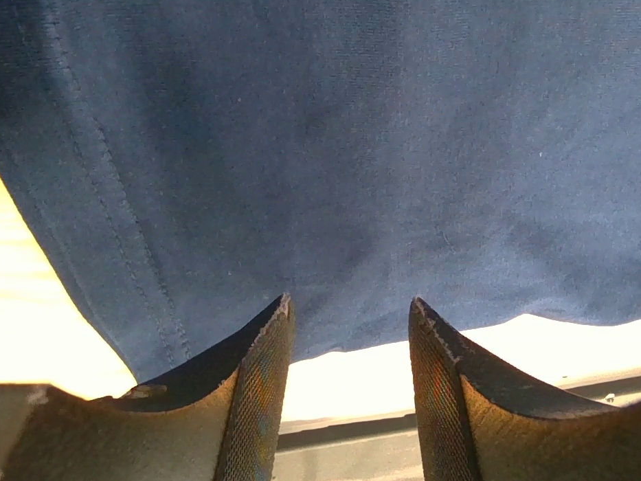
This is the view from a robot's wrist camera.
Query: Which one's nearer, the spot at (83, 47) or the spot at (394, 207)?
Result: The spot at (83, 47).
Query: please estimate depth for the spot at (386, 189)
In cm, please.
Result: 13.9 cm.
Query: Estimate the camera's range to the spot at (374, 84). In cm, please.
Result: 11.8 cm.
Query: What's the camera depth reading for the spot at (240, 45)? In cm, please.
Result: 10.7 cm.
Query: Given 8 cm, is the spot at (497, 181) nearer the camera than that? Reply YES or NO.
Result: NO.
Query: I need to know: is the spot at (356, 332) over 40 cm from the camera? Reply YES or NO.
Result: NO.
